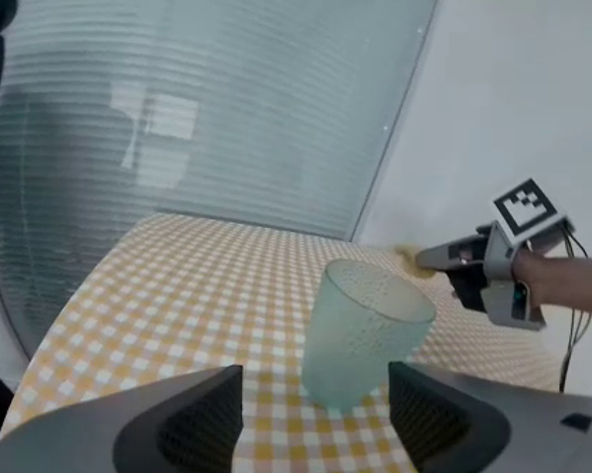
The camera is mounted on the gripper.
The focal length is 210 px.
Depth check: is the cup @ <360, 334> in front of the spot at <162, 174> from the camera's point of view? yep
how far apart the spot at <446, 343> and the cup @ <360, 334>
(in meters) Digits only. 0.247
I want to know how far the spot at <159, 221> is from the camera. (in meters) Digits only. 0.384
